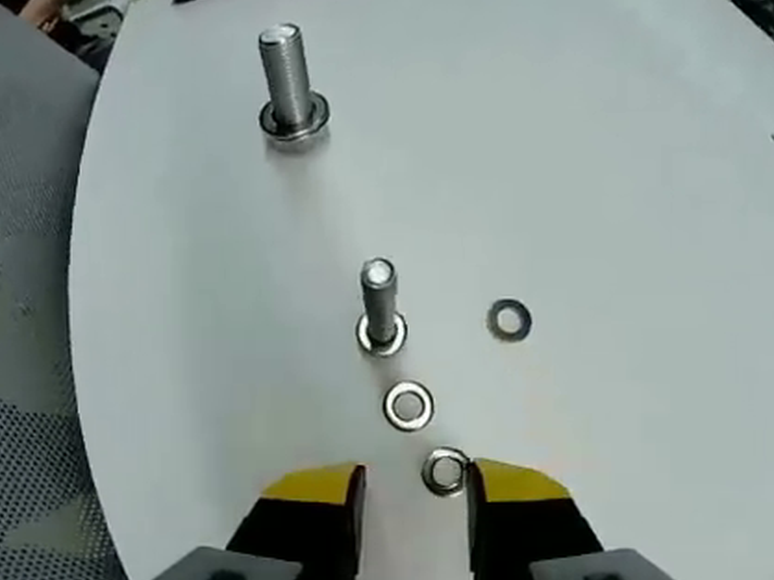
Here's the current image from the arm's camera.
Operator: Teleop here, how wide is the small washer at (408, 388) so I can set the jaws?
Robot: 1.8 cm
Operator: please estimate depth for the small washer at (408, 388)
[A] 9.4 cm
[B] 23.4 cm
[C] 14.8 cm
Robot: C
